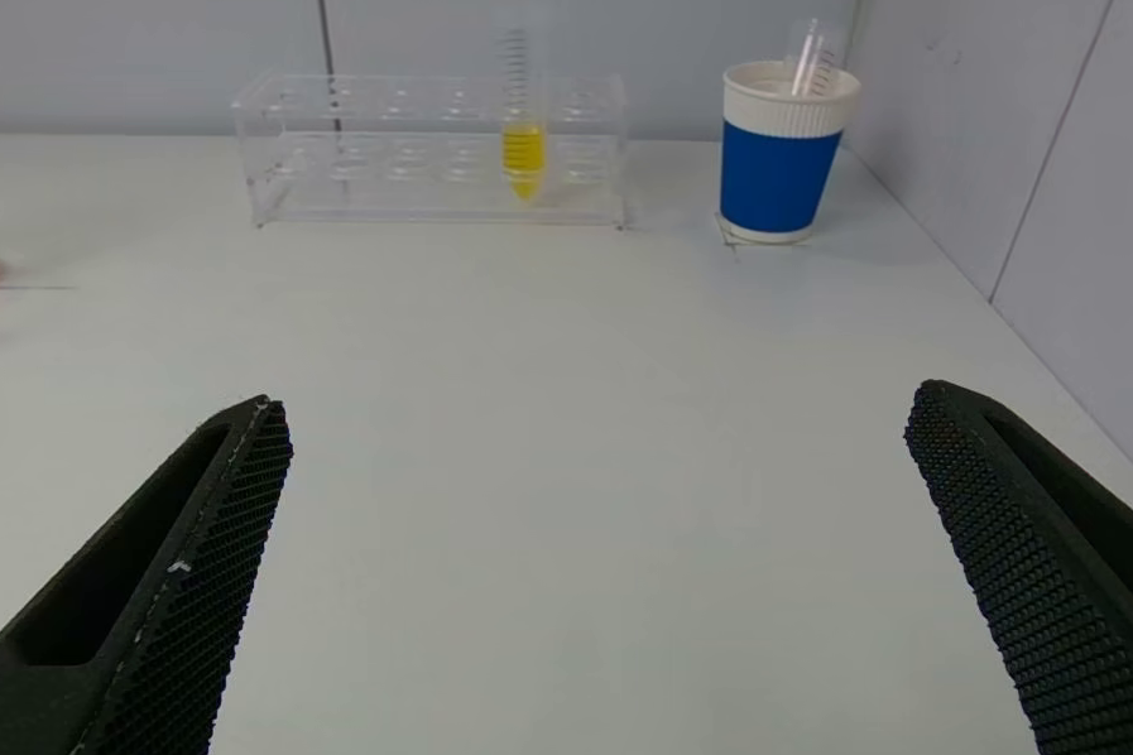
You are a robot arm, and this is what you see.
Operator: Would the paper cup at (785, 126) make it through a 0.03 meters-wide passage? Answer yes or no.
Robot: No
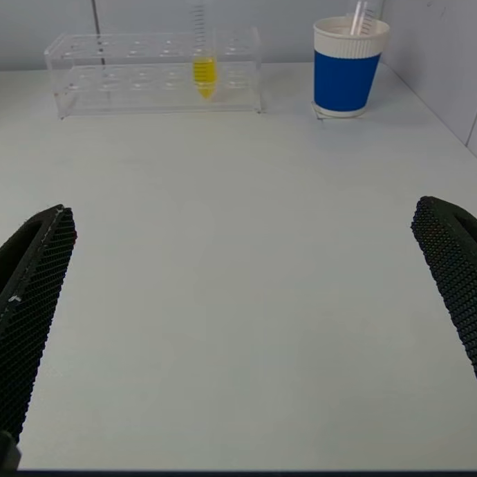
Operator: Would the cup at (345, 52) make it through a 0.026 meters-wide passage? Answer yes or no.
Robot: No
